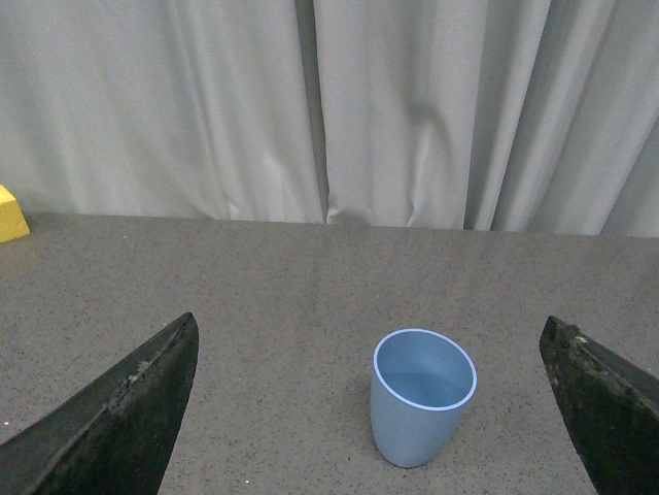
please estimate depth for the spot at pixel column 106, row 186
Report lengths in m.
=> 0.650m
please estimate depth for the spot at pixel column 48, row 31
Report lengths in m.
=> 0.513m
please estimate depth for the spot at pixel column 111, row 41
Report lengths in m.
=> 0.523m
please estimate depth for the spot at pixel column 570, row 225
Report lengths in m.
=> 0.719m
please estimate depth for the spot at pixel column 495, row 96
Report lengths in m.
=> 0.599m
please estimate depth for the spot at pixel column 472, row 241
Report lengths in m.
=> 0.685m
